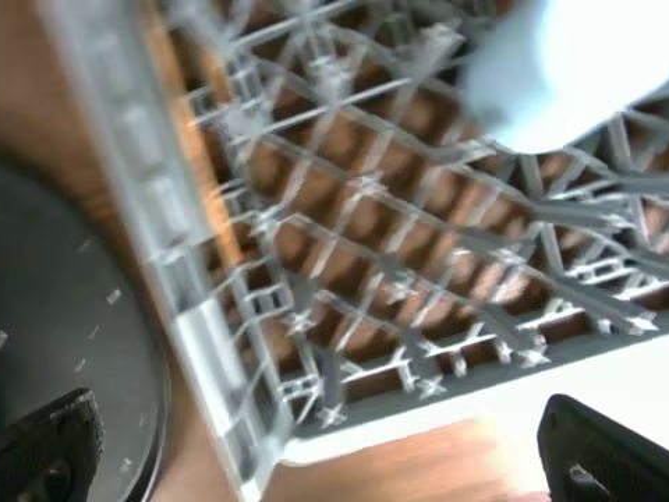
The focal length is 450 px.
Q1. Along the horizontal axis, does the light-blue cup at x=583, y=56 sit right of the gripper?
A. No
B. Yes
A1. B

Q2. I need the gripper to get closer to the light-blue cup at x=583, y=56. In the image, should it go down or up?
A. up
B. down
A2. A

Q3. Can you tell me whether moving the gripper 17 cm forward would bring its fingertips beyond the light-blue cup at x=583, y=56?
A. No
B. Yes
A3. B

